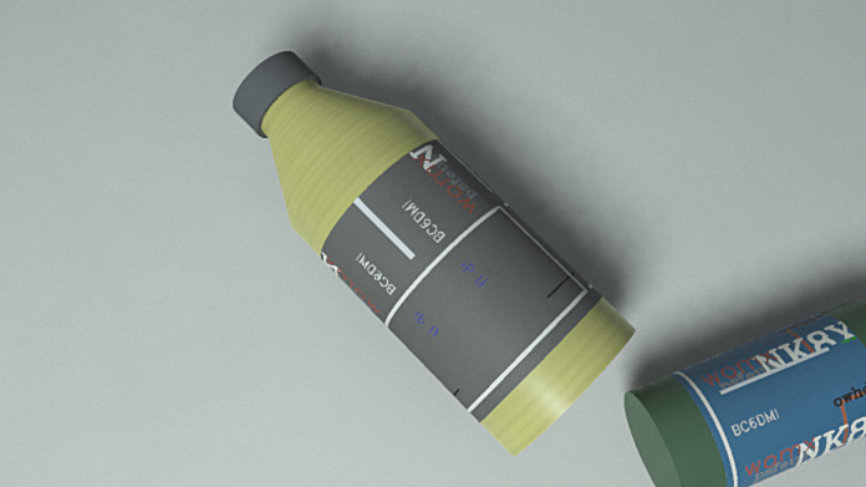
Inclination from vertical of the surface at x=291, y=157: 43 deg
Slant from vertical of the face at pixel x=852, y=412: 60 deg
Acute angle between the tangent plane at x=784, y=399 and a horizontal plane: 4 deg
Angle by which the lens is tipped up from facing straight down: 13 deg
